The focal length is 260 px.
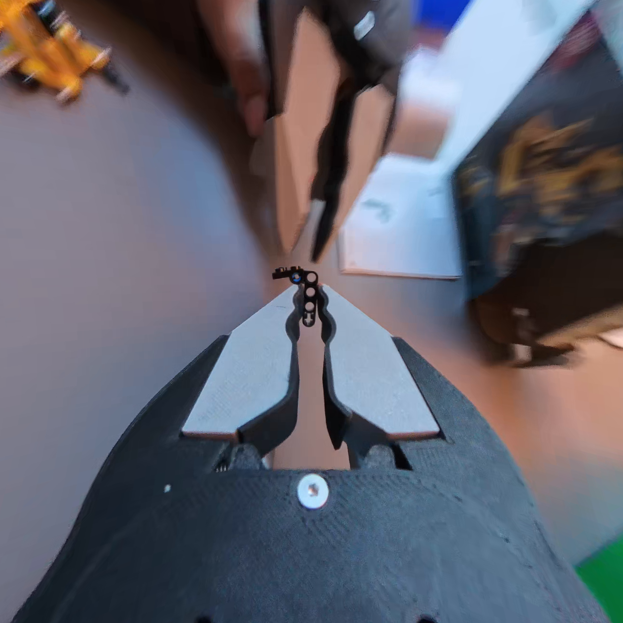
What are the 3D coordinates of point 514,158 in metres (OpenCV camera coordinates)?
(0.142, -0.107, 0.184)

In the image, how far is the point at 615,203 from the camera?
12.4cm

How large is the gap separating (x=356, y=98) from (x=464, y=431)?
163 millimetres

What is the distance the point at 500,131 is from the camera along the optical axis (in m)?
0.198

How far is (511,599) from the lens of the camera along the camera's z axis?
1.50 inches

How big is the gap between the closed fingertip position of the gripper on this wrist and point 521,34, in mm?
508

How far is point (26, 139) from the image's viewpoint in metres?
0.179

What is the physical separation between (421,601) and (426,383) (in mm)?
48

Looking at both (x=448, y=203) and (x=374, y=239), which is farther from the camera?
(x=448, y=203)

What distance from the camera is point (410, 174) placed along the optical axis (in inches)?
9.54

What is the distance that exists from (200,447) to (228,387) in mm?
18

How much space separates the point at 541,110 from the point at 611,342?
0.211 metres

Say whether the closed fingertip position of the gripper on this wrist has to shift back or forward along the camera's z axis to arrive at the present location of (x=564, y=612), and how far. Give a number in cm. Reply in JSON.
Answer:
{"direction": "back", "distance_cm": 11.4}

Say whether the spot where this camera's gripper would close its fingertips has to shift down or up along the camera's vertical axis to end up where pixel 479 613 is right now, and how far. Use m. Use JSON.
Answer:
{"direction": "down", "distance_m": 0.057}

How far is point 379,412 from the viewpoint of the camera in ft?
0.227

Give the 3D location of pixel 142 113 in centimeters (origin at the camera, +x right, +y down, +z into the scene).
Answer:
(-13.2, -15.4, 20.4)

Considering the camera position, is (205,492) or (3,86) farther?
(3,86)

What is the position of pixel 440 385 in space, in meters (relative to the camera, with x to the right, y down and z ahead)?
(0.038, 0.022, 0.077)

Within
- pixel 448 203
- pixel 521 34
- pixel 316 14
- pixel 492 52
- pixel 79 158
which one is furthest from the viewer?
pixel 521 34

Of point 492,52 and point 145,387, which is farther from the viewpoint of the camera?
point 492,52

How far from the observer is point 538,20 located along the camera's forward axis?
0.378 meters

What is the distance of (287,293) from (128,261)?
4.78 inches

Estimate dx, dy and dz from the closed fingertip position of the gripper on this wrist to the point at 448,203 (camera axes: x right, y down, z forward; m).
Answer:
(0.128, -0.086, 0.091)

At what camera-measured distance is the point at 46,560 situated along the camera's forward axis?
12.4cm

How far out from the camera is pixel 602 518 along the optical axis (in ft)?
0.620

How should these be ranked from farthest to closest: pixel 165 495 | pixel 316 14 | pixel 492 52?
pixel 492 52
pixel 316 14
pixel 165 495

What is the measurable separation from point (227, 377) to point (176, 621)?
0.160 ft
